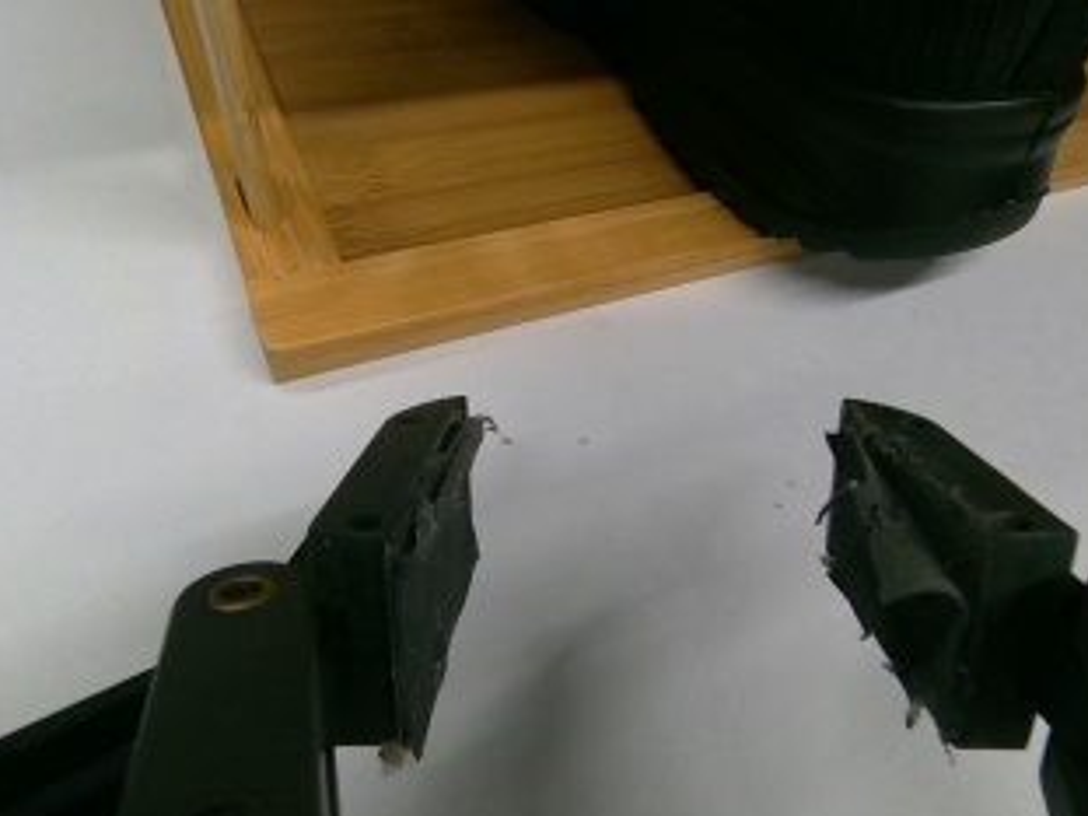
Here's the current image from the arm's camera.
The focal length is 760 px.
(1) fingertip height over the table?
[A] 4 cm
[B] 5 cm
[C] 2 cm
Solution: A
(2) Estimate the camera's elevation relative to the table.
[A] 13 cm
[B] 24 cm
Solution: A
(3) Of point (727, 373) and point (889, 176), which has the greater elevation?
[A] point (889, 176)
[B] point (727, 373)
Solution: A
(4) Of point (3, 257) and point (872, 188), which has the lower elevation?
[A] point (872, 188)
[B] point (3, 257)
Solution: B
